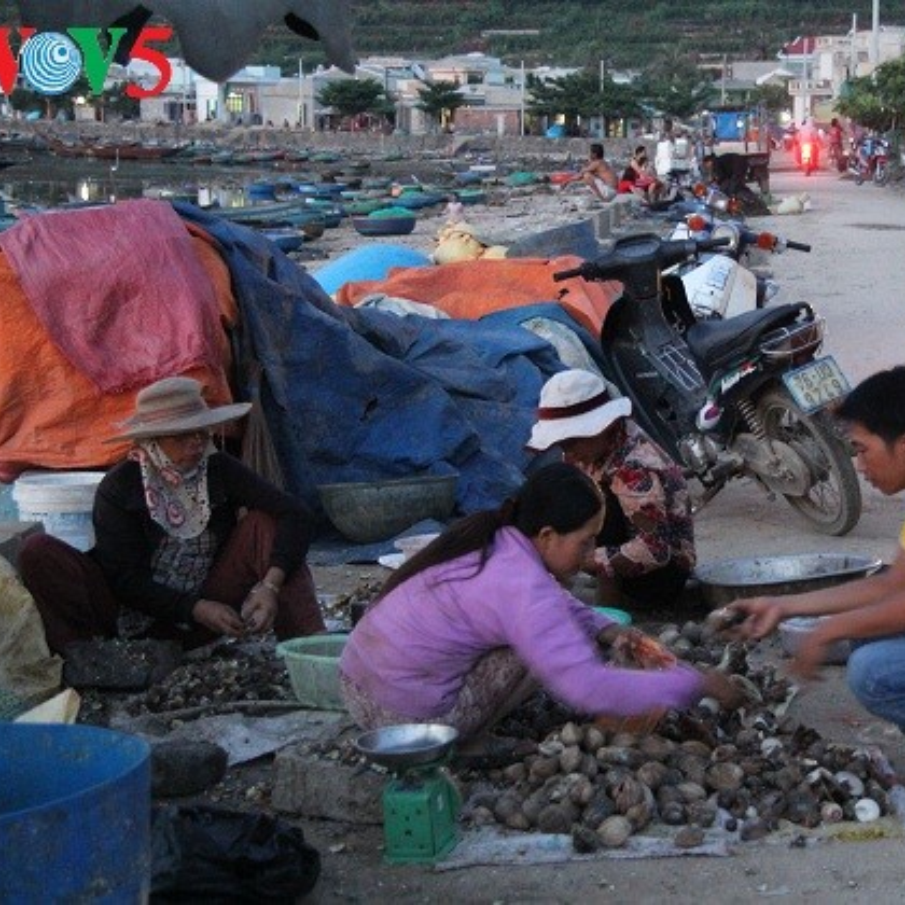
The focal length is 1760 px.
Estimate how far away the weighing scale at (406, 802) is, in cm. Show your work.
Edges: (410, 723), (410, 863)
True size ≈ 32.4 cm
Size in the image = 863 − 723 = 140 px
Depth = focal length × true size ÷ size in the image = 1760 × 32.4 ÷ 140 = 407.3 cm
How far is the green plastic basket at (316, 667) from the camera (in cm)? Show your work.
Edges: (321, 634), (321, 709)
True size ≈ 21.7 cm
Size in the image = 709 − 634 = 75 px
Depth = focal length × true size ÷ size in the image = 1760 × 21.7 ÷ 75 = 509.2 cm
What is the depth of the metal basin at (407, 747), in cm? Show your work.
Edges: (355, 747), (459, 734)
True size ≈ 24.0 cm
Size in the image = √((459 − 355)² + (747 − 734)²) = 105 px
Depth = focal length × true size ÷ size in the image = 1760 × 24.0 ÷ 105 = 402.3 cm
